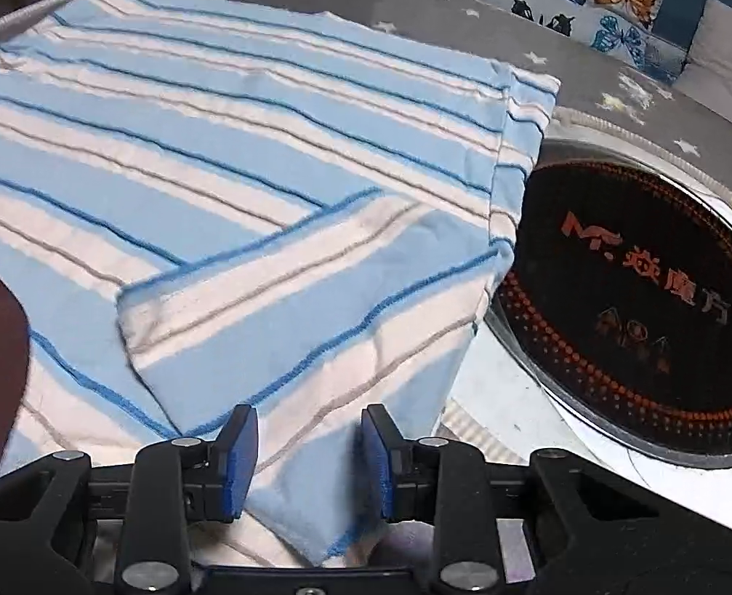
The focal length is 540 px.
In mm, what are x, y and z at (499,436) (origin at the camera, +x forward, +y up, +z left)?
(193, -51, -50)

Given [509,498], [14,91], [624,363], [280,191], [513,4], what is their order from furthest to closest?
[513,4], [14,91], [280,191], [624,363], [509,498]

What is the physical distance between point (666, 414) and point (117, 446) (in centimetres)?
22.3

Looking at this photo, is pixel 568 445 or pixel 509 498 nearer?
pixel 509 498

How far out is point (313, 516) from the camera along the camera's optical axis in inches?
6.12

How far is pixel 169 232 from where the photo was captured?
22.8cm

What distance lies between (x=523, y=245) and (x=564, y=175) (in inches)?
3.43

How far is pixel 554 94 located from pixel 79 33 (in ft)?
1.27

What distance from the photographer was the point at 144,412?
169 millimetres

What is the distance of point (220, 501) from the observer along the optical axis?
0.09 m

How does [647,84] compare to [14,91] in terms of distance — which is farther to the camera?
[647,84]

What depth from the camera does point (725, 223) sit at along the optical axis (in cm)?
33.2

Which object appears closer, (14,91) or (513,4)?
(14,91)

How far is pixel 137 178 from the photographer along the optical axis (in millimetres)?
250

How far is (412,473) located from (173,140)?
240 millimetres

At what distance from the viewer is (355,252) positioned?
0.747 ft

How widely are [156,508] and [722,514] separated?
221mm

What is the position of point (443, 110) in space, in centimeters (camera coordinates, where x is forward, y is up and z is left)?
(34.2, 12.3, -5.2)

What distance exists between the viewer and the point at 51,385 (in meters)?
0.16

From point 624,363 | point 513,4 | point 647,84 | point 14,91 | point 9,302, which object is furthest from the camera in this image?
point 513,4

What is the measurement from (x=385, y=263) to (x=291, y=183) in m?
0.07

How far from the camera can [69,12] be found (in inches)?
14.83

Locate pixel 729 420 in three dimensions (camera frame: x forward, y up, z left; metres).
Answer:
(0.215, -0.059, -0.177)
